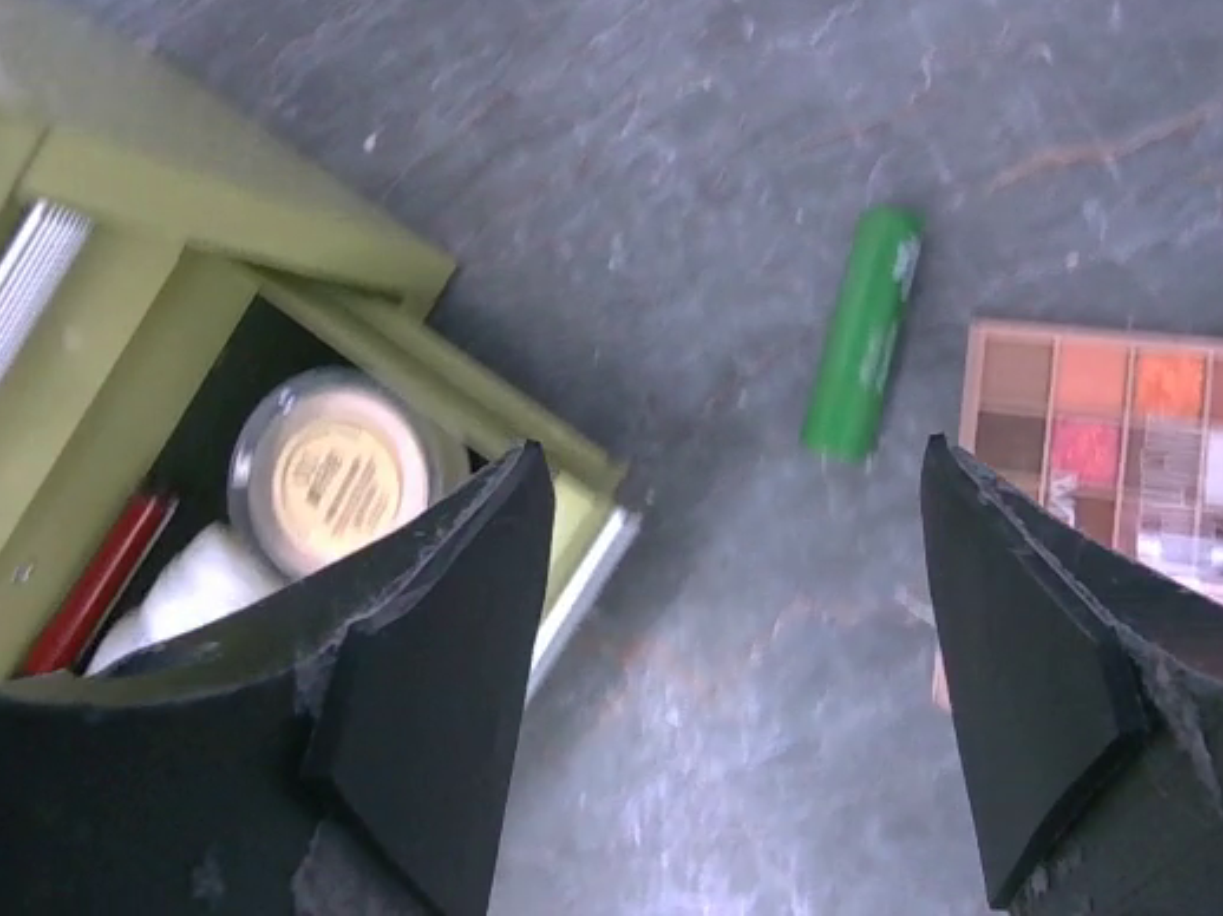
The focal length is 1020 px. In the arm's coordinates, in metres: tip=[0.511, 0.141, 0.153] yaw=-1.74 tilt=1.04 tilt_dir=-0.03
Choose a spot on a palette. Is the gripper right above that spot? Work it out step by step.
Palette: pixel (1198, 445)
Where the gripper would land: (853, 480)
Offset right in the picture ≈ 0.090 m
Offset up in the picture ≈ 0.009 m
Picture right, in the arm's axes = (cos(yaw), sin(yaw)) = (cos(-1.74), sin(-1.74)) = (-0.168, -0.986)
Picture up, in the arm's axes = (-sin(yaw), cos(yaw)) = (0.986, -0.168)
Move = offset right × picture right + offset up × picture up = 0.090 × (-0.168, -0.986) + 0.009 × (0.986, -0.168) = (-0.006, -0.090) m
New position = tip + move = (0.511, 0.141) + (-0.006, -0.090) = (0.505, 0.051) m
Length of the move = √((-0.006)² + (-0.090)²) = 0.090 m
Lined up (within 0.02 m)? 0.090 ≥ 0.02, so no
